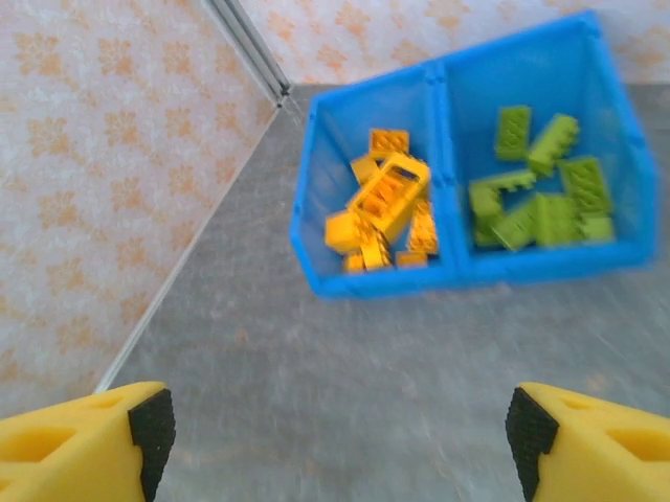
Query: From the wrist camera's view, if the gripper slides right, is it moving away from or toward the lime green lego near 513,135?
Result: toward
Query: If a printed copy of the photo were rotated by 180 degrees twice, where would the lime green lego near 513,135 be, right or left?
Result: right
